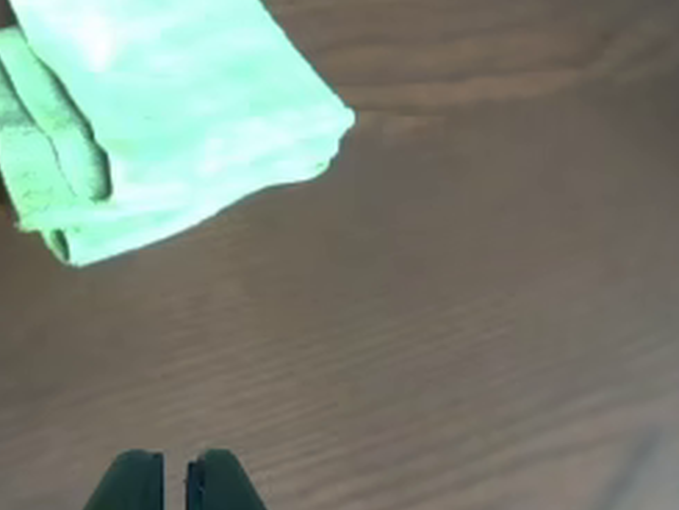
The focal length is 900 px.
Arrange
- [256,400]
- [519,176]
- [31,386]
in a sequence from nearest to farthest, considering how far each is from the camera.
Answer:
[31,386] → [256,400] → [519,176]

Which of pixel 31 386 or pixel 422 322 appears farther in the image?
pixel 422 322

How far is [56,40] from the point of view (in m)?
0.34

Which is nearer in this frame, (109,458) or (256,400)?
(109,458)

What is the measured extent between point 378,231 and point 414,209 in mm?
27

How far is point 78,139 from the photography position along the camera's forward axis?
1.068ft

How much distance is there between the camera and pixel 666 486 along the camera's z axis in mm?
466

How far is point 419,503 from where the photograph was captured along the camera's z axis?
0.40m

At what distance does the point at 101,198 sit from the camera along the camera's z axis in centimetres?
32.6

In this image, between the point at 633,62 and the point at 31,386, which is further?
the point at 633,62

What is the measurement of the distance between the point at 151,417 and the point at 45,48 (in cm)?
14.9

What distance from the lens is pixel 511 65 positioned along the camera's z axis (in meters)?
0.53

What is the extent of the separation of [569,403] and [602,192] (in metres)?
0.13

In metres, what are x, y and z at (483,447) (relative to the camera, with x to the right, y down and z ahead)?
(0.060, 0.083, 0.423)

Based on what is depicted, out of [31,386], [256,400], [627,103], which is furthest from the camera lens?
[627,103]

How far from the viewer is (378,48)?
48.9 centimetres

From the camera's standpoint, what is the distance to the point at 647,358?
49.2cm

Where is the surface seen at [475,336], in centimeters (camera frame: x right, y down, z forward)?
(6.0, 3.7, 44.5)

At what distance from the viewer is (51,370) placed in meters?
0.34

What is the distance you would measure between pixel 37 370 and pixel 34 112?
0.10 metres

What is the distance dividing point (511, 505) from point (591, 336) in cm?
10.5

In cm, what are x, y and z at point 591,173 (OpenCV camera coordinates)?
(13.5, -4.7, 52.9)

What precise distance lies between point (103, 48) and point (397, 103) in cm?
17.8
